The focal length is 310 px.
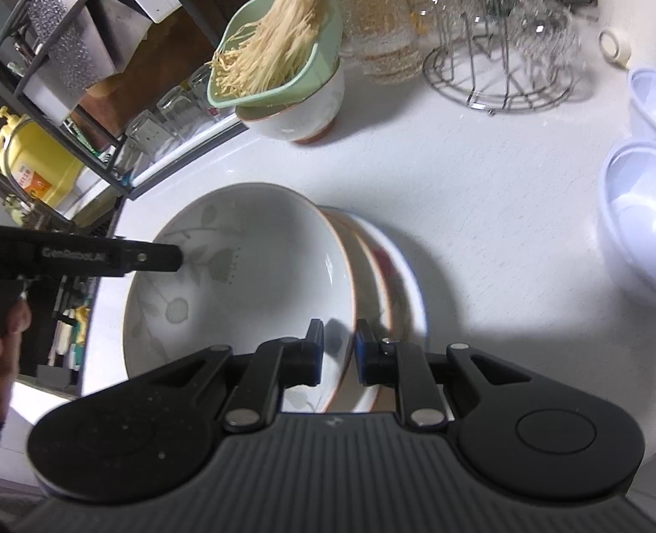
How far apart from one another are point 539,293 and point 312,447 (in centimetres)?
17.9

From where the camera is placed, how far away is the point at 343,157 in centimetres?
28.4

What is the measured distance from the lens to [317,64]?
210 millimetres

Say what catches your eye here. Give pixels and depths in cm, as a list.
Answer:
- bowl [254, 277]: 19.5 cm

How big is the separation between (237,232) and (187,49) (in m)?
0.346

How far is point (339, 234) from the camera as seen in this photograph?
164 millimetres

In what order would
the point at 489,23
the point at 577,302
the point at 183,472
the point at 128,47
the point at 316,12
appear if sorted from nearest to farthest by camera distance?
the point at 183,472
the point at 577,302
the point at 316,12
the point at 489,23
the point at 128,47

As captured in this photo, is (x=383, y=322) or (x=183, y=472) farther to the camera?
(x=383, y=322)

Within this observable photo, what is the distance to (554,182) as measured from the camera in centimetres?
18.6

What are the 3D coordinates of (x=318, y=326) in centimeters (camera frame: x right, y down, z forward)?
(-0.4, 2.5, 12.8)

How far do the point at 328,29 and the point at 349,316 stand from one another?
216 millimetres

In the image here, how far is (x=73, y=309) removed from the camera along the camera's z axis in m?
0.542

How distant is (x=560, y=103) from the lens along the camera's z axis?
0.206 meters

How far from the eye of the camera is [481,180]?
214 mm

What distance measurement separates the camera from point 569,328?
147mm

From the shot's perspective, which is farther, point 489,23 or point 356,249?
point 489,23

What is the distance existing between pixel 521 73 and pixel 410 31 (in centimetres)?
12.6

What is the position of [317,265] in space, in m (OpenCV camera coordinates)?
(-0.006, -0.001, 0.172)
